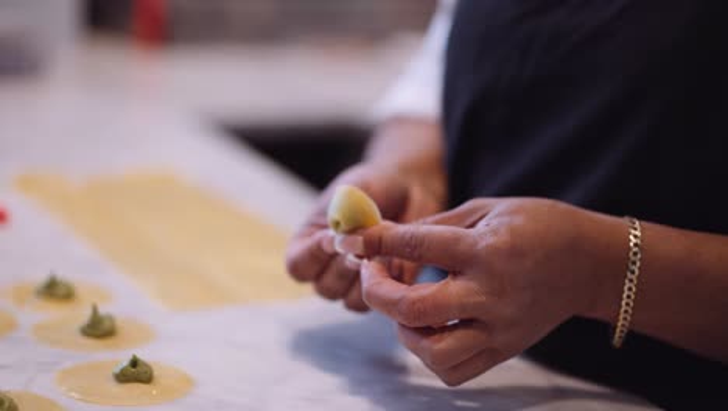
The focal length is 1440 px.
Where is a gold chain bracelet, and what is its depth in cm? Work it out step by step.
Position in the image: (629, 282)
Edges: (618, 347), (638, 221)
Apparent span = sqrt((638 - 618)**2 + (347 - 221)**2) = 128 px
Physical span ~ 6.8 cm
Distance = focal length * physical span / apparent span = 1440 * 6.8 / 128 = 76.5 cm
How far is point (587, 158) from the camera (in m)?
0.856
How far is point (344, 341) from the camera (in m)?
0.903
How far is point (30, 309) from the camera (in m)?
0.897
